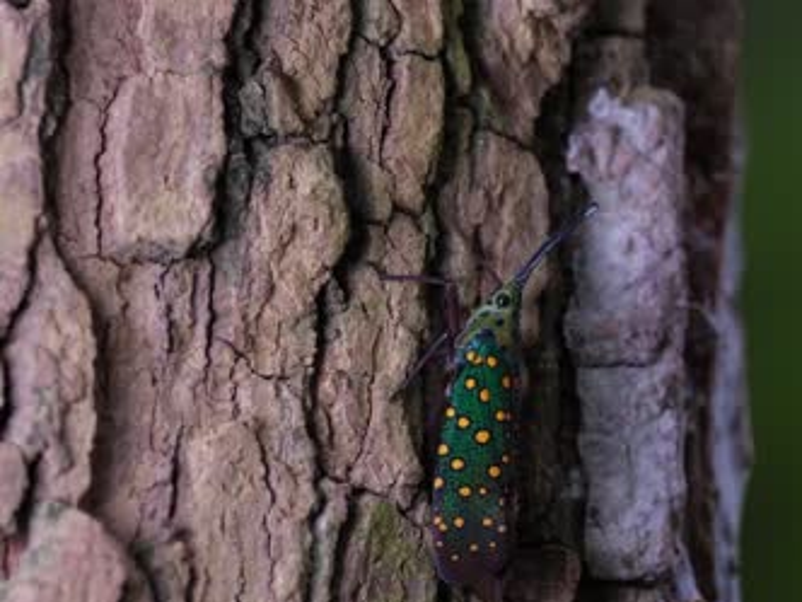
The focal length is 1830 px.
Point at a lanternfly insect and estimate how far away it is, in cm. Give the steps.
Pixel: (484, 433)
Edges: (460, 583), (590, 206)
Apparent size = √((590 - 460)² + (583 - 206)²) = 399 px
Real size ≈ 4.2 cm
Depth = focal length · real size / apparent size = 1830 · 4.2 / 399 = 19.3 cm
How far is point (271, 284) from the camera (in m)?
0.181
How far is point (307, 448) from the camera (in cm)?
18.1
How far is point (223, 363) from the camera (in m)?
0.178
